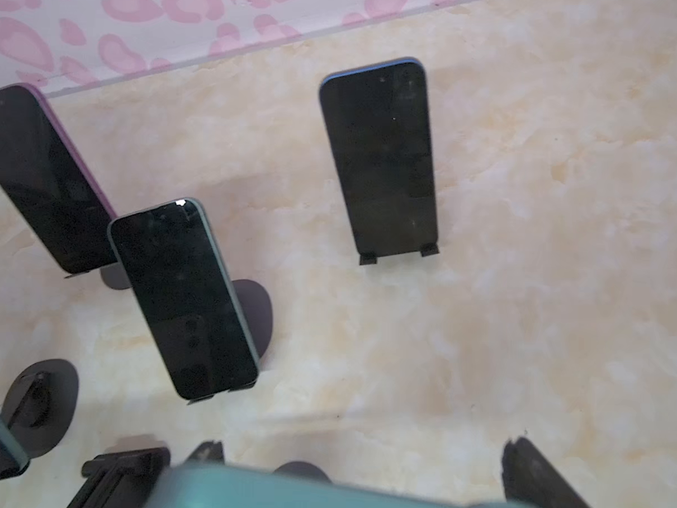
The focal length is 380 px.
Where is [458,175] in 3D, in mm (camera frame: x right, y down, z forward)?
(119, -72, 360)

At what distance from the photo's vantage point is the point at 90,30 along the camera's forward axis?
0.516m

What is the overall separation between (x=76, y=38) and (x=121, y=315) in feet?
1.251

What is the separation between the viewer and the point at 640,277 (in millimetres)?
286

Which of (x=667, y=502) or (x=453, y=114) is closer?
(x=667, y=502)

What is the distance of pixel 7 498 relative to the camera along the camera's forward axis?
35.1cm

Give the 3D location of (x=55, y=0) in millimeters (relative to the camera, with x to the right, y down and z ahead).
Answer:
(-348, -295, 484)

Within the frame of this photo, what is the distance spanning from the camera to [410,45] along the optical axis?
0.440m

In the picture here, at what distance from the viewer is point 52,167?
31.6 centimetres

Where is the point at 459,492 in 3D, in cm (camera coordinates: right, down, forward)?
(8.7, 15.8, 26.5)

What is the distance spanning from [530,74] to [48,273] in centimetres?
56.5

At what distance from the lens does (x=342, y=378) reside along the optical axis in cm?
31.5

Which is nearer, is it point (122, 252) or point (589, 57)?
point (122, 252)

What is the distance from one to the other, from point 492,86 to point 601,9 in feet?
0.499

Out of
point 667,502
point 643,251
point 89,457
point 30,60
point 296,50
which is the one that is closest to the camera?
point 667,502

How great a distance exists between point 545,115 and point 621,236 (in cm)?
13.4

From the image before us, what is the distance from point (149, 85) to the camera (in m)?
0.525

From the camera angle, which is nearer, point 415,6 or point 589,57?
point 589,57

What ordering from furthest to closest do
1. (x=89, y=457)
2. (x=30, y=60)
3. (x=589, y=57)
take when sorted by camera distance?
(x=30, y=60), (x=589, y=57), (x=89, y=457)

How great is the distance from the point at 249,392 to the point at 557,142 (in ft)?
1.172

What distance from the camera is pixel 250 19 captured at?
1.646 feet

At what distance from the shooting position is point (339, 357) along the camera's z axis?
0.322 metres

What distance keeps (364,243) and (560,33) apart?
0.320m
